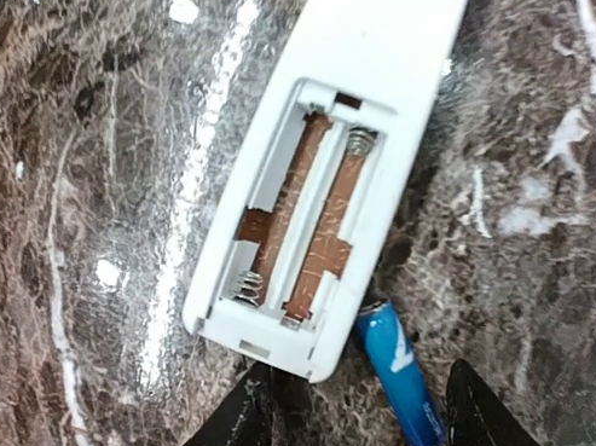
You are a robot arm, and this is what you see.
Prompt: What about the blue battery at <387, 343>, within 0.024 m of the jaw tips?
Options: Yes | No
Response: Yes

